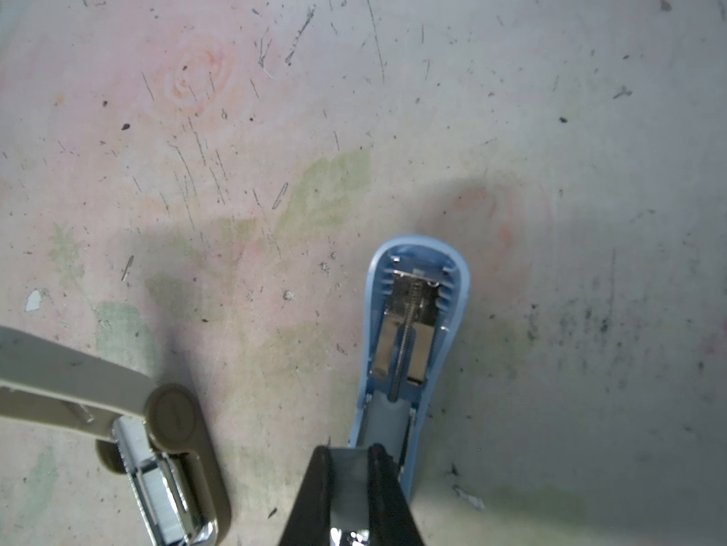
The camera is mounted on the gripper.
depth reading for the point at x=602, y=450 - 106 mm.
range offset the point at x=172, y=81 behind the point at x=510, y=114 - 29 mm.
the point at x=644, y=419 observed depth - 106 mm.
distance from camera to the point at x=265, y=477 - 123 mm.
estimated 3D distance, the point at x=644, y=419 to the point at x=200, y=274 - 178 mm.
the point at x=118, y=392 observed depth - 105 mm.
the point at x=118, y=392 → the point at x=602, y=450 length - 170 mm.
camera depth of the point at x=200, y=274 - 139 mm.
